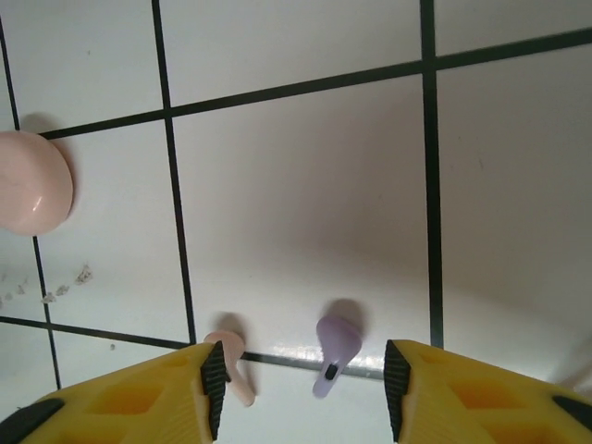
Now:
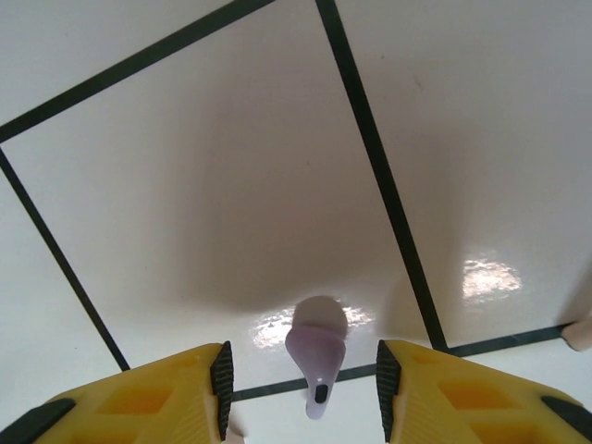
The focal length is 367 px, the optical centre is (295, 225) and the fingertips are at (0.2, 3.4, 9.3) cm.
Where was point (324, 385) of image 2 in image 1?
[335, 366]
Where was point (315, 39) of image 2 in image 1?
[414, 114]
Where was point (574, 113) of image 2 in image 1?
out of view
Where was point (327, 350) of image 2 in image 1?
[346, 340]
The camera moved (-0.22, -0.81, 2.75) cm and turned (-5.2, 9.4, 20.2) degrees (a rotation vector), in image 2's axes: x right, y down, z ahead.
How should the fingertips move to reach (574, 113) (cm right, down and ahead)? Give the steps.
Same point in image 1: out of view, so can't triangulate
Estimated depth: about 7.7 cm
Right of the camera = (x - centre x) * depth / focal length = (574 - 295) * 7.7 / 367 = 5.9 cm
Down from the camera = (y - centre y) * depth / focal length = (113 - 225) * 7.7 / 367 = -2.3 cm
Offset = (right, down, depth) - fingertips = (5.9, -2.3, 7.7) - (0.2, 3.4, 9.3) = (5.7, -5.7, -1.6) cm
Between the fingers? no
